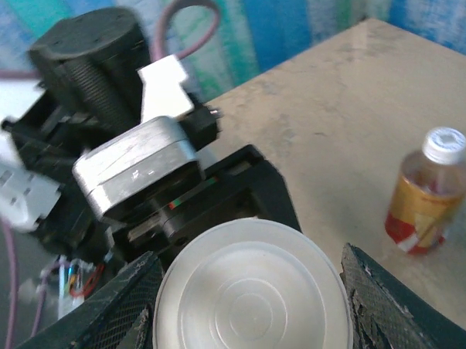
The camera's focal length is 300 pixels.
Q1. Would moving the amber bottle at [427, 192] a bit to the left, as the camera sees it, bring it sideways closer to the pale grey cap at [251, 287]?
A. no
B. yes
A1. B

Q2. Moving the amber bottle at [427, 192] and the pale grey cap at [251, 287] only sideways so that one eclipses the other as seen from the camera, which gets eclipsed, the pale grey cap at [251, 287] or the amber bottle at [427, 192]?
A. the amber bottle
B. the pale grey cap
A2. A

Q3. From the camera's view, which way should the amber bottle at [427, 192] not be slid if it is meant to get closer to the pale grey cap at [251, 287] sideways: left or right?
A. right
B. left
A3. A

